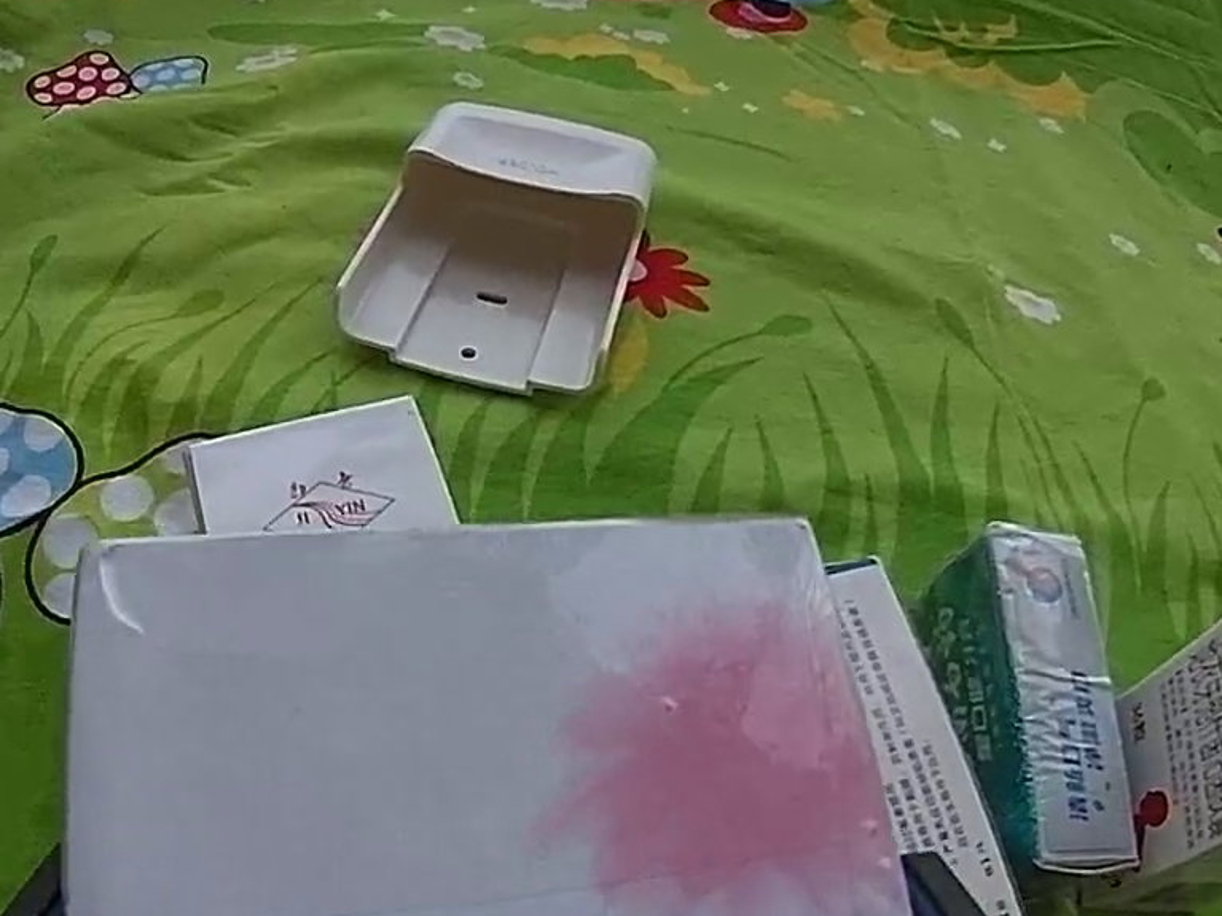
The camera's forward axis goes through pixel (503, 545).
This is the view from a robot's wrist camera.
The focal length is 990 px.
1. camera frame is x right, y down, z forward. where is the white lid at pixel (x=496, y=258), in centimetres?
(0.1, -8.1, 23.9)
